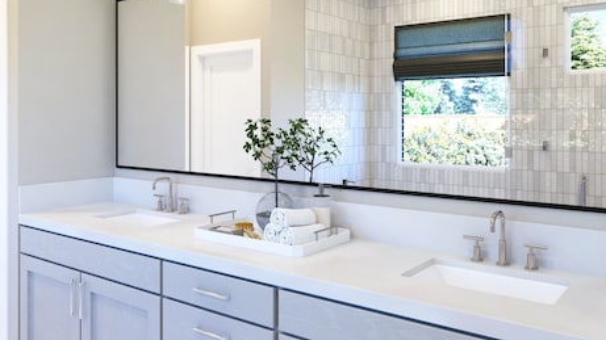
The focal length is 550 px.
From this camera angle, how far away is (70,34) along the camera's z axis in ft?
9.49

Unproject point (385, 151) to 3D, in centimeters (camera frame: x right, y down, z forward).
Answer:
(32, -7, 213)

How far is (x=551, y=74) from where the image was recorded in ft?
5.75

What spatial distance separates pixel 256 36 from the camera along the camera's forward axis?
96.6 inches

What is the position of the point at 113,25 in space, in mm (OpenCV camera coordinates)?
(-1085, -829, 3094)

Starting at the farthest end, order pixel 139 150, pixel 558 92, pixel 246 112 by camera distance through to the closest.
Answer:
pixel 139 150, pixel 246 112, pixel 558 92

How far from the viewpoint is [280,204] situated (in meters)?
2.24

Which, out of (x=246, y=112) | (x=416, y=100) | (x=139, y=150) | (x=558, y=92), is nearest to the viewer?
(x=558, y=92)

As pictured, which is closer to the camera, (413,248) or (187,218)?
(413,248)

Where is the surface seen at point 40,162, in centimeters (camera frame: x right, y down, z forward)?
(-135, -4, 280)

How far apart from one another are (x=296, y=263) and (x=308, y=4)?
111 cm

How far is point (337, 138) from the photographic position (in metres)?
2.24

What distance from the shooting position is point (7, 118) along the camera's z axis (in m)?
2.71

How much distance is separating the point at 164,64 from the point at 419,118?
1.46m

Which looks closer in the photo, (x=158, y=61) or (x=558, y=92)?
(x=558, y=92)

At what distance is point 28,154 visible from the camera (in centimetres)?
274

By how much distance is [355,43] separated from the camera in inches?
84.9

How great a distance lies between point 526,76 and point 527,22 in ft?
0.58

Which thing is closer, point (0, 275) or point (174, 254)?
point (174, 254)

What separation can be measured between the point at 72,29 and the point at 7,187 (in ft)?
2.93

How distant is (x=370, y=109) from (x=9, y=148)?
1.82m

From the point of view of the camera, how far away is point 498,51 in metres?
1.85

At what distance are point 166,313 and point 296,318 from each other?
2.03 feet
